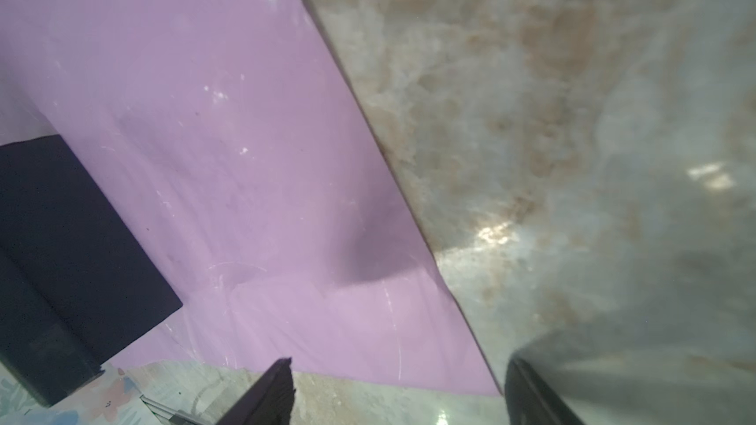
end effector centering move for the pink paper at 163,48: Left by 8 centimeters / up by 9 centimeters.
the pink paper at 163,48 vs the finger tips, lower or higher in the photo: Higher.
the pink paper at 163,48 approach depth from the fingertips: 5 centimeters.
